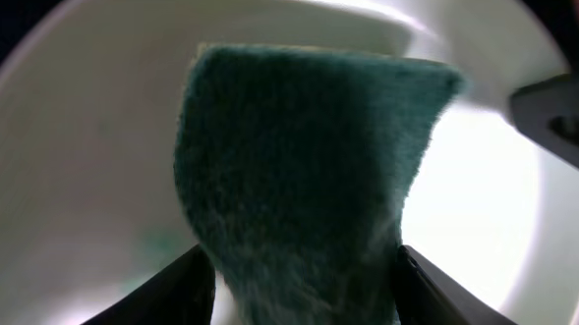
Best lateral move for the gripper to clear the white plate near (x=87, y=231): right.
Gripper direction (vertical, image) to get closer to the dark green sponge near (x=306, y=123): up.
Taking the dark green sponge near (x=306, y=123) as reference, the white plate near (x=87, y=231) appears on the left side in the photo.
